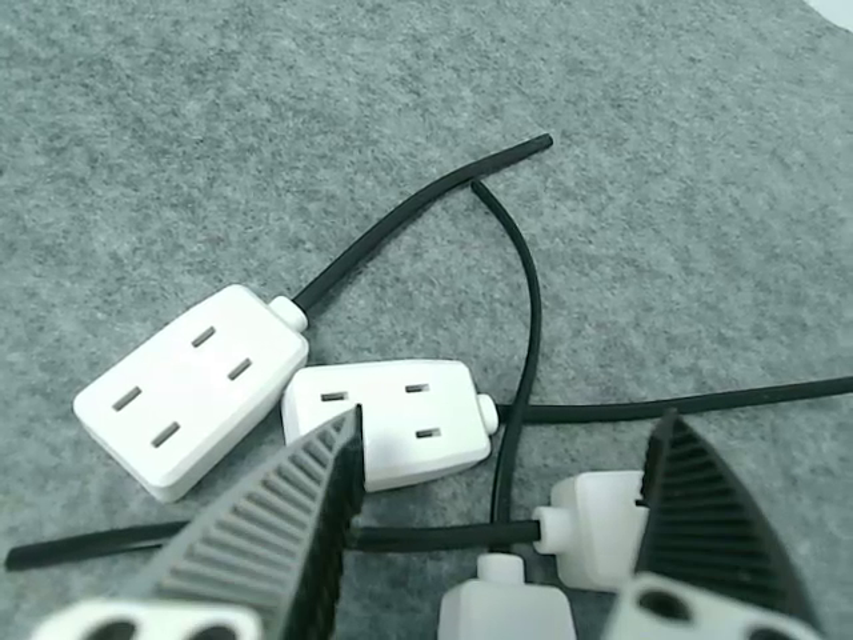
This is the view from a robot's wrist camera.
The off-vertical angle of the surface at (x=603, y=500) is 83 degrees.
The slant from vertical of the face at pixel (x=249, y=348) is 86 degrees.
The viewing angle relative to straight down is 31 degrees.
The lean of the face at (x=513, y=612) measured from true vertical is 87 degrees.
